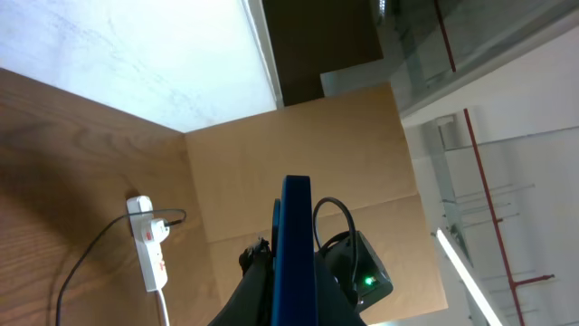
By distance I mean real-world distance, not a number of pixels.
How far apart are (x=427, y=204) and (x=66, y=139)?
356.3 centimetres

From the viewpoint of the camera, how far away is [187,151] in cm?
106.3

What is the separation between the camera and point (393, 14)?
337.1 cm

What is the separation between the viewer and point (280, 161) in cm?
103.2

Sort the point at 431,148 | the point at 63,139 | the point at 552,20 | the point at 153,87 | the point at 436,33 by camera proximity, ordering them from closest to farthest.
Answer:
the point at 63,139, the point at 153,87, the point at 552,20, the point at 436,33, the point at 431,148

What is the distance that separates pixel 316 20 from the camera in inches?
37.68

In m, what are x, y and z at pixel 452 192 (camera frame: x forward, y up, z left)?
(3.074, -0.306, -1.695)

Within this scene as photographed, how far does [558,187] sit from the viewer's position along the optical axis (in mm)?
2871

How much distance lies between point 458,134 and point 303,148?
272.3 centimetres

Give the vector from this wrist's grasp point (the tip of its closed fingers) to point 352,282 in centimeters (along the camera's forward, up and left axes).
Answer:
(17.9, -7.7, -5.8)

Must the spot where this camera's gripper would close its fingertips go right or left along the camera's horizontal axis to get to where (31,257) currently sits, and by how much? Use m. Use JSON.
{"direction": "left", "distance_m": 0.350}

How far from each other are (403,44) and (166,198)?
11.070 feet

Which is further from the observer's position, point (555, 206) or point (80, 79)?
point (555, 206)

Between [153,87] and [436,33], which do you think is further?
[436,33]

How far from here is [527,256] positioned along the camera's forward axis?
2.89m

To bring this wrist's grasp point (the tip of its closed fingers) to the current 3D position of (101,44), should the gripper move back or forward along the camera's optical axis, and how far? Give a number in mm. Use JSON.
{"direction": "forward", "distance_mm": 320}

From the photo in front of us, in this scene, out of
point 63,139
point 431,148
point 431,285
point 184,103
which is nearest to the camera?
point 63,139

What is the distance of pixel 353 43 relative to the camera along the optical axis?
101.4 centimetres

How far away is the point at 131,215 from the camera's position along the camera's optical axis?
621mm

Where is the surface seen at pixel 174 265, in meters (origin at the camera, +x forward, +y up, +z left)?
(0.778, -0.273, 0.313)

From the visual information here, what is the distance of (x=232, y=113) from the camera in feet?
3.11

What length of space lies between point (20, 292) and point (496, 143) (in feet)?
11.62

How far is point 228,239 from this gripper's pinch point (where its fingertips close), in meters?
1.01

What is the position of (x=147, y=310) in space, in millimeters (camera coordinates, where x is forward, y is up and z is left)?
(617, -311, 305)

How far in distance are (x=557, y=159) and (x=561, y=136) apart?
0.23m

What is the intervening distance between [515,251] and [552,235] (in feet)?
1.25

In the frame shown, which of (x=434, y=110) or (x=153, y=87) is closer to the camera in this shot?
(x=153, y=87)
